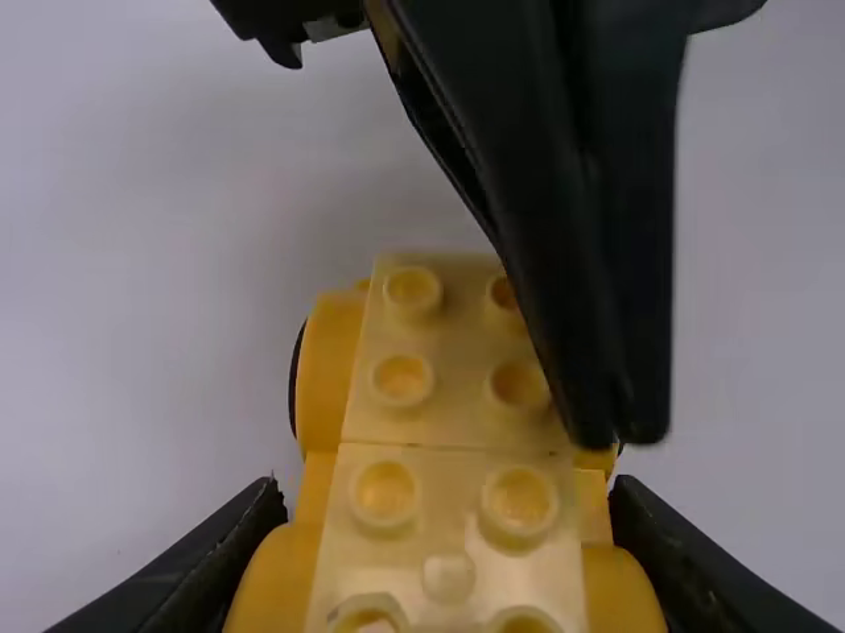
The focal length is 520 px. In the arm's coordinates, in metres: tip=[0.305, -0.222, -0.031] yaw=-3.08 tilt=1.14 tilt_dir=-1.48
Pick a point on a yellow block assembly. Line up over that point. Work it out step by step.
Yellow block assembly: at (449, 554)
Going straight down, the gripper lands at: (436, 508)
Offset right in the image ≈ 0.003 m
Offset up in the image ≈ -0.016 m
Image right, in the arm's axes = (cos(yaw), sin(yaw)) = (cos(-3.08), sin(-3.08)) = (-0.998, -0.062)
Image up, in the arm's axes = (-sin(yaw), cos(yaw)) = (0.062, -0.998)
Move = offset right * image right + offset up * image up = 0.003 * (-0.998, -0.062) + (-0.016) * (0.062, -0.998) = (-0.004, 0.016) m
New position = tip + move = (0.305, -0.222) + (-0.004, 0.016) = (0.301, -0.206) m
Distance to move = sqrt((-0.004)^2 + 0.016^2) = 0.016 m
Already lined up (within 0.02 m)? 0.016 < 0.02, so yes
